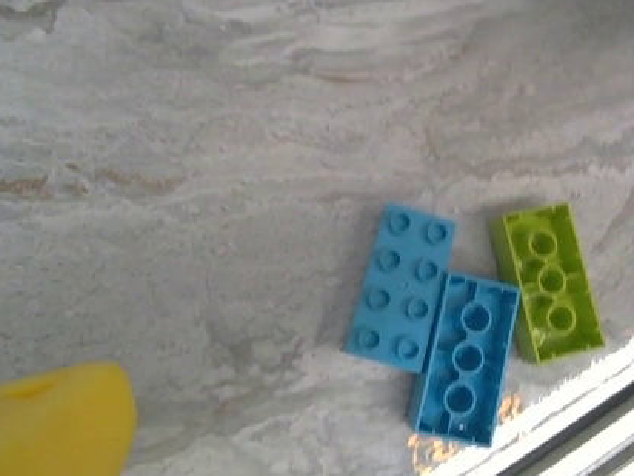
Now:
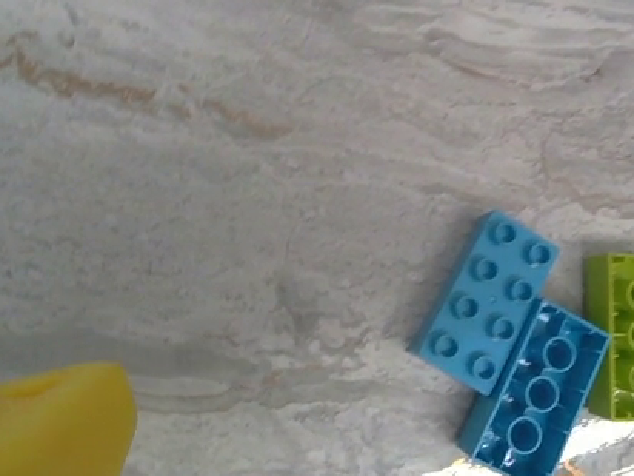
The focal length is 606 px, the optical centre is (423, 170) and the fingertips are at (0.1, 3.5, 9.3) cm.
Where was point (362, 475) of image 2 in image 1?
[326, 473]
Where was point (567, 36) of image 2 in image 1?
[427, 21]
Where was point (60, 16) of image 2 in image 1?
out of view
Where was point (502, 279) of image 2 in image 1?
[407, 264]
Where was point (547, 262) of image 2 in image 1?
[445, 238]
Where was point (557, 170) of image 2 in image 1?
[446, 148]
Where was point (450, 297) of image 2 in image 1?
[363, 293]
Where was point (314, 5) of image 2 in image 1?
[179, 56]
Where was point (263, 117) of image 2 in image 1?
[156, 174]
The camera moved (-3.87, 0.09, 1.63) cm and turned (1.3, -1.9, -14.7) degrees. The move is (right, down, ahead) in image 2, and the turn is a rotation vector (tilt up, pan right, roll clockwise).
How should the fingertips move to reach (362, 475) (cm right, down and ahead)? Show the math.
In image 1: (326, 473)
Lens distortion: small
With the camera's turn undone = (326, 473) rotated by (-1.3, 1.9, 14.7) degrees = (270, 456)
Disparity in x = 270 - 362 = -92 px
Pixels from centre = 270 - 423 = -153 px
Depth = (focal length * move right - pixels from centre * move ahead) / disparity = (606 * (-3.87) - (-153) * 1.63) / (-92) = (-2345.22 - (-249.39)) / (-92) = -2095.83 / (-92) = 22.8 cm
Right of the camera = (x - centre x) * depth / focal length = (362 - 423) * 22.8 / 606 = -2.3 cm
Down from the camera = (y - centre y) * depth / focal length = (475 - 170) * 22.8 / 606 = 11.5 cm
From the fingertips = (right, down, depth) - fingertips = (-2.3, 11.5, 22.8) - (0.1, 3.5, 9.3) = (-2.4, 8.0, 13.5) cm
Would closing now pinch that exact spot? no
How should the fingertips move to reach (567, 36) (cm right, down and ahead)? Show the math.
In image 1: (427, 21)
Lens distortion: small
With the camera's turn undone = (427, 21) rotated by (-1.3, 1.9, 14.7) degrees = (483, 44)
Disparity in x = 483 - 567 = -84 px
Pixels from centre = 483 - 423 = 60 px
Depth = (focal length * move right - pixels from centre * move ahead) / disparity = (606 * (-3.87) - 60 * 1.63) / (-84) = (-2345.22 - 97.8) / (-84) = -2443.02 / (-84) = 29.1 cm
Right of the camera = (x - centre x) * depth / focal length = (567 - 423) * 29.1 / 606 = 6.9 cm
Down from the camera = (y - centre y) * depth / focal length = (36 - 170) * 29.1 / 606 = -6.4 cm
From the fingertips = (right, down, depth) - fingertips = (6.9, -6.4, 29.1) - (0.1, 3.5, 9.3) = (6.8, -9.9, 19.8) cm
Would closing now pinch that exact spot? no
